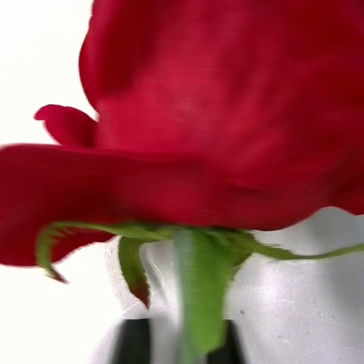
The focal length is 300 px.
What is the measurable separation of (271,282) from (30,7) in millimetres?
145

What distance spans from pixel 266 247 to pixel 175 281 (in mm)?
35

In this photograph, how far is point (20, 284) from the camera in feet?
0.351

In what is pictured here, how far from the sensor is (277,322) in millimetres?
106

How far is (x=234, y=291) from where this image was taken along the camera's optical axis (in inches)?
4.24

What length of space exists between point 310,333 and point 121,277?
70mm

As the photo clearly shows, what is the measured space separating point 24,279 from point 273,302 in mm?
91

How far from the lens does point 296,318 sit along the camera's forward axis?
4.20 inches

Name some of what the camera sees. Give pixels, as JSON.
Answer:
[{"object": "red flower", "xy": [220, 88]}]

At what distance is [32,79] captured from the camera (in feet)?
0.383

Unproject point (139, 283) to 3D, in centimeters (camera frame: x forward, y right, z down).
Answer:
(10.3, -1.5, 3.5)

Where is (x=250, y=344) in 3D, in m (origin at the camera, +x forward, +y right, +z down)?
(0.105, 0.024, 0.058)

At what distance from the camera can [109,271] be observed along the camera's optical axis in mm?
108

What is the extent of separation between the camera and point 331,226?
0.111 metres

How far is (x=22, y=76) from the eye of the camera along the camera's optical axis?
117 mm
